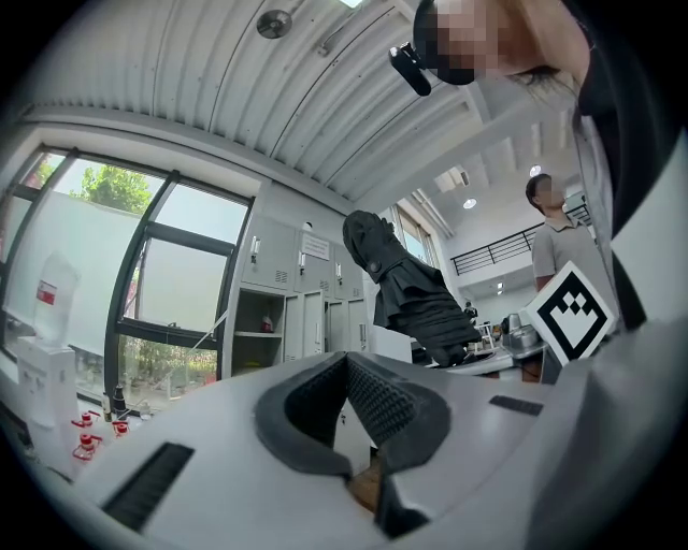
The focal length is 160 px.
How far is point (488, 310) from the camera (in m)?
5.307
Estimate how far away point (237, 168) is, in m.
1.263
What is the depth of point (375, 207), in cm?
193.5
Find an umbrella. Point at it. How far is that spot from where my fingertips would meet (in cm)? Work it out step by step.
Where the fingertips would meet: pixel (355, 349), depth ≈ 11.0 cm
Umbrella: pixel (414, 290), depth ≈ 17.0 cm
Forward = object depth - fingertip depth = 17.0 - 11.0 = 6.0 cm
Right of the fingertips ≈ 6.9 cm
Down from the fingertips ≈ -3.6 cm
Total distance = sqrt(forward^2 + right^2 + down^2) = sqrt(6.0^2 + 6.9^2 + (-3.6)^2) = 9.8 cm
